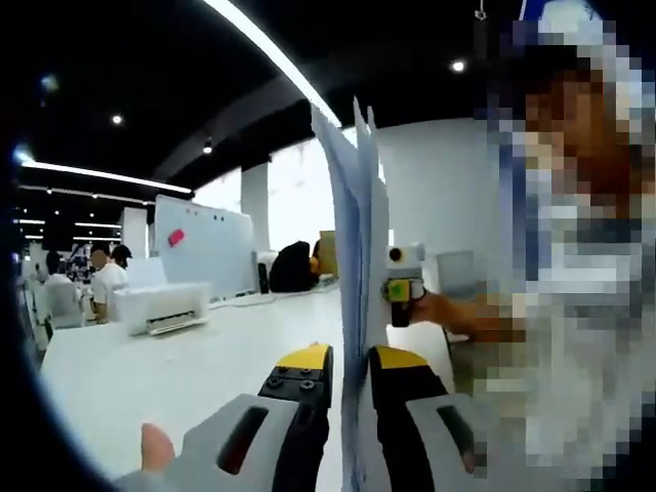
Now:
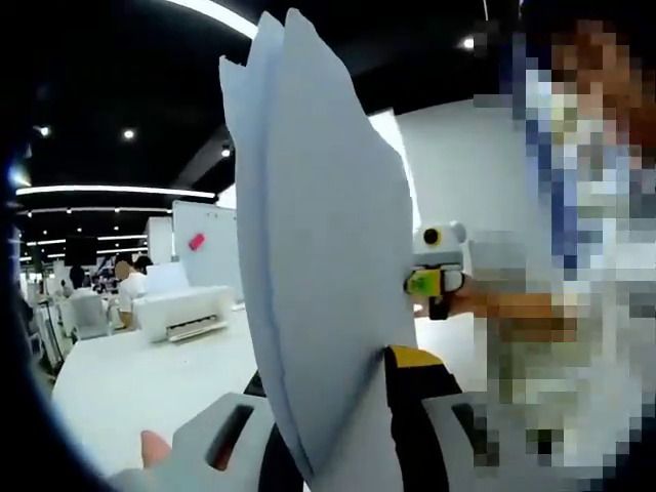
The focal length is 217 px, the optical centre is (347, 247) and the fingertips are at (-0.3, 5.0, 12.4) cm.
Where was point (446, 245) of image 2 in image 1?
[408, 262]
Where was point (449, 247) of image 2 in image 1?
[411, 264]
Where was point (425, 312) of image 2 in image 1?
[390, 319]
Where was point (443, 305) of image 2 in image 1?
[406, 313]
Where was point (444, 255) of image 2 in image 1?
[408, 270]
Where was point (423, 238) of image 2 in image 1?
[389, 256]
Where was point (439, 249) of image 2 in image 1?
[403, 265]
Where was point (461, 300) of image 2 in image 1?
[420, 310]
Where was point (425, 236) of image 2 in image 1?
[391, 254]
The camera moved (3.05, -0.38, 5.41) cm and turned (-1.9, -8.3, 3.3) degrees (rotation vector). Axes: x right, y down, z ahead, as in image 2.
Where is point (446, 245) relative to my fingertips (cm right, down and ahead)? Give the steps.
Match in image 1: (408, 262)
Lens distortion: small
Without the rotation = (408, 262) rotated by (1.9, 8.3, -3.3) degrees = (444, 251)
Shift in y = 251 - 245 = 6 px, too small to triangulate
Depth: about 28.8 cm
Right of the camera: about 14.2 cm
Down from the camera: about -0.3 cm
From the fingertips = (right, down, depth) - fingertips = (14.2, -0.3, 28.8) - (-0.3, 5.0, 12.4) = (14.5, -5.3, 16.4) cm
If I closed now, would that point be between the fingertips? no
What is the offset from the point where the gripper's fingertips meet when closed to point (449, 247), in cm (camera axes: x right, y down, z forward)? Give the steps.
Match in image 1: (411, 264)
Lens distortion: small
Without the rotation = (411, 264) rotated by (1.9, 8.3, -3.3) degrees = (448, 253)
Shift in y = 253 - 247 = 6 px, too small to triangulate
Depth: about 28.7 cm
Right of the camera: about 14.7 cm
Down from the camera: about 0.0 cm
From the fingertips = (right, down, depth) - fingertips = (14.7, 0.0, 28.7) - (-0.3, 5.0, 12.4) = (15.0, -5.0, 16.3) cm
If I closed now, would that point be between the fingertips? no
